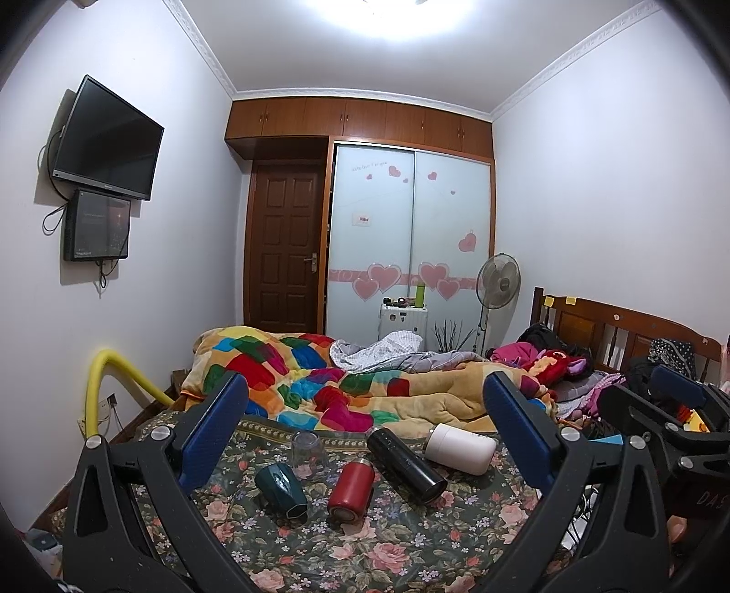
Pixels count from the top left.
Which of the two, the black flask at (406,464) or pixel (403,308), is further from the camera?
pixel (403,308)
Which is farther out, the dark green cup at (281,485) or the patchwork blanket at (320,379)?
the patchwork blanket
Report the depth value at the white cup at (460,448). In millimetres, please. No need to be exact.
454 millimetres
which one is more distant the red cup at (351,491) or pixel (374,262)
pixel (374,262)
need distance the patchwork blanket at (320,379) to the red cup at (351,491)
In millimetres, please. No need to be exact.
671 millimetres
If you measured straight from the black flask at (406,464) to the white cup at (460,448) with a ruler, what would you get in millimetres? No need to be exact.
109 millimetres
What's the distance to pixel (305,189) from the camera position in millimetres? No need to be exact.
2807 millimetres
